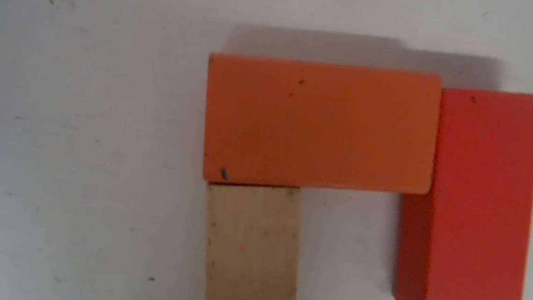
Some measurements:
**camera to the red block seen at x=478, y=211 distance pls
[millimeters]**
83

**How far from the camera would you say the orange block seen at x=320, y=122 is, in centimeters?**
7.9

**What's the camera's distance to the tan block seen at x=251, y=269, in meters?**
0.081

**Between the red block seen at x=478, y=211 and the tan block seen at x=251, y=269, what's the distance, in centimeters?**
6.2

